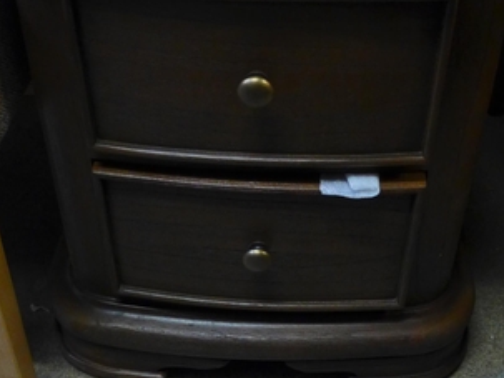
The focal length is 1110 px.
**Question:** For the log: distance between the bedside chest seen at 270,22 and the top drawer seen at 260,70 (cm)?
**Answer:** Around 5.4 cm.

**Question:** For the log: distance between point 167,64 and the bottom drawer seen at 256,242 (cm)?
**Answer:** Around 24.6 cm.

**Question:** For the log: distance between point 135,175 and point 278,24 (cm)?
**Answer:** Around 23.7 cm.

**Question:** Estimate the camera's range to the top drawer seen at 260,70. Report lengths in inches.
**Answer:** Around 41.2 in.

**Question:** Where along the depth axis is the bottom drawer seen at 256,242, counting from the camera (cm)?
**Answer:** Around 118.8 cm.

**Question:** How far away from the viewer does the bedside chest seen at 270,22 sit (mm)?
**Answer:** Around 1015 mm.

